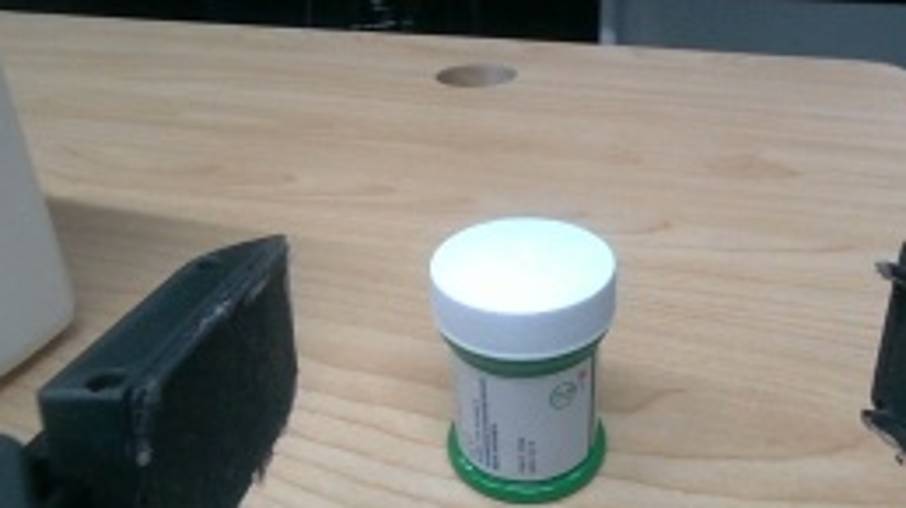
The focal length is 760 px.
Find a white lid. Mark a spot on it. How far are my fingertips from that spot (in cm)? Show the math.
Where the fingertips would meet: pixel (569, 292), depth ≈ 11.2 cm
White lid: pixel (519, 271), depth ≈ 16.3 cm
Forward = object depth - fingertip depth = 16.3 - 11.2 = 5.1 cm
Right of the fingertips ≈ -0.7 cm
Down from the fingertips ≈ -0.2 cm
Total distance = √(forward² + right² + down²) = √(5.1² + (-0.7)² + (-0.2)²) = 5.2 cm
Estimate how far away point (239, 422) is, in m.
0.08
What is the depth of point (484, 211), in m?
0.31
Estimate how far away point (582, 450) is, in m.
0.18
